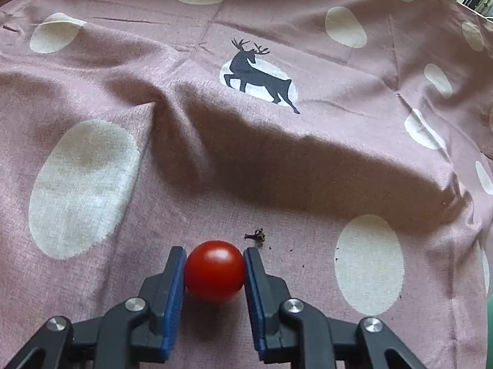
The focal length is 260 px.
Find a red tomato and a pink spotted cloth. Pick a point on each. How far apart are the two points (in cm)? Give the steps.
Red tomato: at (215, 266), depth ≈ 10.3 cm
Pink spotted cloth: at (82, 136), depth ≈ 11.7 cm
Offset in the image plane ≈ 8.8 cm
Depth offset = 11.7 - 10.3 = 1.4 cm
Distance = √(offset in the image plane² + depth offset²) = √(8.8² + 1.4²) = 8.9 cm
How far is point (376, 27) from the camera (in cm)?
26.7
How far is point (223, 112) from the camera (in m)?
0.133
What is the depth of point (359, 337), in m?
0.061
